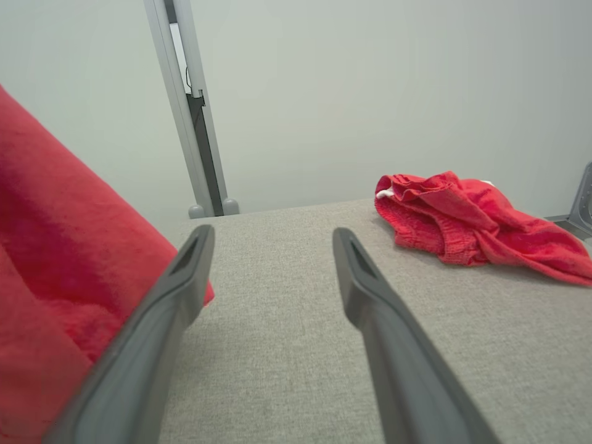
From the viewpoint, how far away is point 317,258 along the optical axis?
0.964 ft

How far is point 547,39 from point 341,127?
0.469 metres

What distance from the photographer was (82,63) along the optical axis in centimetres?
57.4

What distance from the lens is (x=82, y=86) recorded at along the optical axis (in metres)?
0.589

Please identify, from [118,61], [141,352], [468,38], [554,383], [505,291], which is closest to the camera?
[141,352]

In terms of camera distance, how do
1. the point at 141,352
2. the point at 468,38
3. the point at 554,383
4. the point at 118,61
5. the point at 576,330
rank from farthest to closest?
the point at 468,38
the point at 118,61
the point at 576,330
the point at 554,383
the point at 141,352

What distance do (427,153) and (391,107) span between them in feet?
0.493

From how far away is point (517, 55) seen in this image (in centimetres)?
66.9

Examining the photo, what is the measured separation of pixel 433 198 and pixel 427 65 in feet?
1.737

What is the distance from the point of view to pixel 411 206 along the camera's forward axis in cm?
30.4

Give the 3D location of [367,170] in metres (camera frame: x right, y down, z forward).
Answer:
(0.174, -0.127, 0.753)

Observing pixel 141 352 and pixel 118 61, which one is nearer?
pixel 141 352

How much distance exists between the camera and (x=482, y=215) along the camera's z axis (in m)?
0.249

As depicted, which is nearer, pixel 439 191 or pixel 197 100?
pixel 439 191

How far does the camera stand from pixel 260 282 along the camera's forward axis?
0.266 metres

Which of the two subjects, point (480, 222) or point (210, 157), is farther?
point (210, 157)

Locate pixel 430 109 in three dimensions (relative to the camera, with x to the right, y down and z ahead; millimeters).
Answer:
(302, -254, 704)

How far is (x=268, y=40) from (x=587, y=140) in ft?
2.707

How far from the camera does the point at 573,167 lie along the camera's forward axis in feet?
2.654

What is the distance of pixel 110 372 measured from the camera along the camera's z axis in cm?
5.4

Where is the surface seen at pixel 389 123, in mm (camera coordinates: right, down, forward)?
(211, -225, 708)

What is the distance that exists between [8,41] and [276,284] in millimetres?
727

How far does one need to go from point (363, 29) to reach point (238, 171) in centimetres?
38.8
